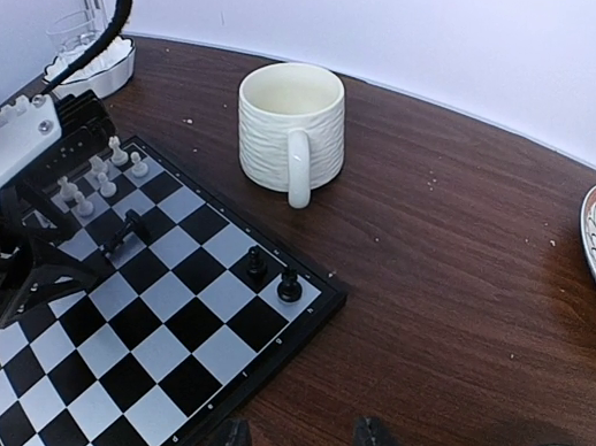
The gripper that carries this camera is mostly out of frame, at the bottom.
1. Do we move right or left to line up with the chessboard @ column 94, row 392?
Left
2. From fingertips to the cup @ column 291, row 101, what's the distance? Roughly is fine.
32 cm
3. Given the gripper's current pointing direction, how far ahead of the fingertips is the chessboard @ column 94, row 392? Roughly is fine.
10 cm
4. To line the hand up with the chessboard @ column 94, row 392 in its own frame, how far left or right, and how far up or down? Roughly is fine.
Left: 14 cm / down: 11 cm
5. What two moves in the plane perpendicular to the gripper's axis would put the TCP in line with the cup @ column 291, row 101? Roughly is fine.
Left: 1 cm / up: 5 cm
